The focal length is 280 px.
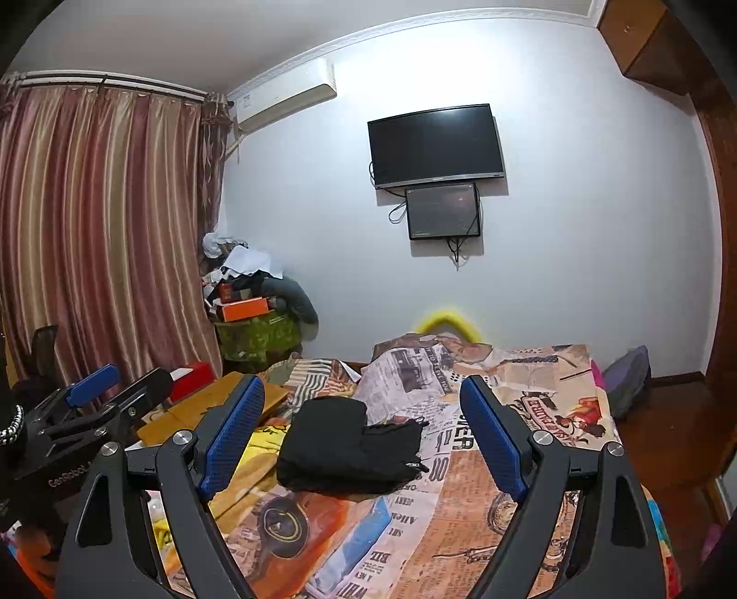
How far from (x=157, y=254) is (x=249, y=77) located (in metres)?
1.539

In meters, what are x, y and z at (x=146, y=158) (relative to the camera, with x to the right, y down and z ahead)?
(-1.404, -0.964, 1.280)

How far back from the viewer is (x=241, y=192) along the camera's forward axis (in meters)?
1.983

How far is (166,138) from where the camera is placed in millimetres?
1390

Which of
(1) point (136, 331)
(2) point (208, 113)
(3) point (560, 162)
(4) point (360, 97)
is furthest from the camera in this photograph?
(2) point (208, 113)

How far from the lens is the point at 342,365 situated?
117.0 centimetres

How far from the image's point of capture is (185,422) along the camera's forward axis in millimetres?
734

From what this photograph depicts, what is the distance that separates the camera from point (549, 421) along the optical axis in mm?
542

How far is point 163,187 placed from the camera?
145.2 cm

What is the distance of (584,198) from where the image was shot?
3.593ft

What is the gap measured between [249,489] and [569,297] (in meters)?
1.651

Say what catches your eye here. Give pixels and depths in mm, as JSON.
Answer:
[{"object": "black garment", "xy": [349, 449], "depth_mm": 481}, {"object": "newspaper-print bedspread", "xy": [460, 497], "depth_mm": 359}]

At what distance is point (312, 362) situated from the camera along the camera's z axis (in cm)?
125.7

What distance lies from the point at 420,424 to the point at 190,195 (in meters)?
2.046

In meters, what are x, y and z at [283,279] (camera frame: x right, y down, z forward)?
(-0.471, -0.157, 1.708)

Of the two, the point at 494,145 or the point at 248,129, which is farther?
the point at 248,129

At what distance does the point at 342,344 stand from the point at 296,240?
30.62 inches

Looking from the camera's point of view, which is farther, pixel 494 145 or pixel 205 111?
pixel 205 111
